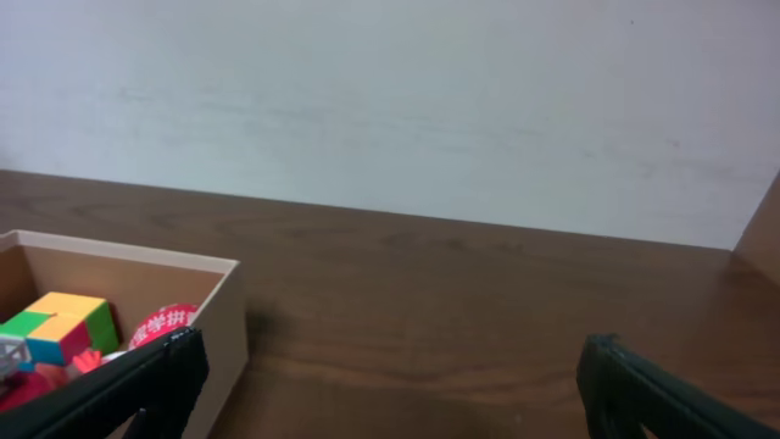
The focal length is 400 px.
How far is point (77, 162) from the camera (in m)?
0.644
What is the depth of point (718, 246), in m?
0.617
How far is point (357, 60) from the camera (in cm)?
54.0
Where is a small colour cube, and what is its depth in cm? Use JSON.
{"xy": [57, 340], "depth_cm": 28.1}
